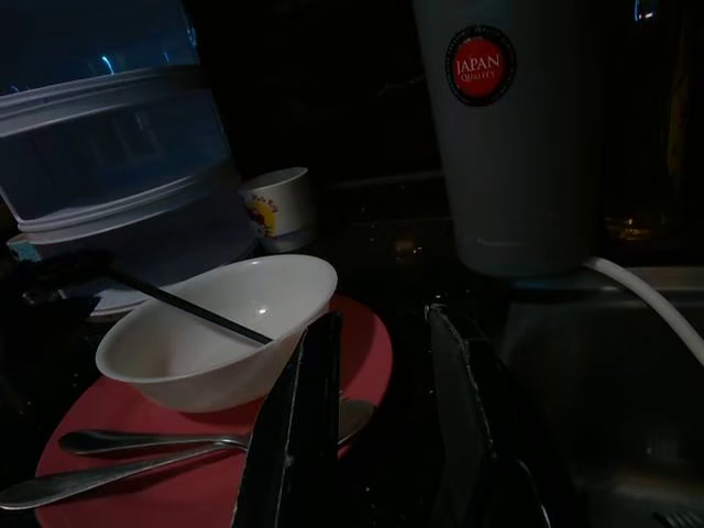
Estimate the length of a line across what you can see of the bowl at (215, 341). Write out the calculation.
Real size: about 12.5 cm
Endpoints: (115, 379), (330, 298)
Apparent size = sqrt((330 - 115)^2 + (379 - 298)^2) = 230 px
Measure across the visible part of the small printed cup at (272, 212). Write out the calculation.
Real size: about 7.2 cm
Endpoints: (250, 218), (312, 204)
Apparent size = sqrt((312 - 250)^2 + (218 - 204)^2) = 64 px
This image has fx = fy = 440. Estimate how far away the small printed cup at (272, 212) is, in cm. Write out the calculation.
Distance from the camera = focal length * real size / apparent size = 440 * 7.2 / 64 = 49.5 cm
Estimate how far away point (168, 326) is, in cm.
31.5
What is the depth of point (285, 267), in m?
0.346
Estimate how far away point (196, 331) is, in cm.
31.8
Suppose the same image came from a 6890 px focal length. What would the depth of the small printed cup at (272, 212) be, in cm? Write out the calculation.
Distance from the camera = focal length * real size / apparent size = 6890 * 7.2 / 64 = 775.1 cm
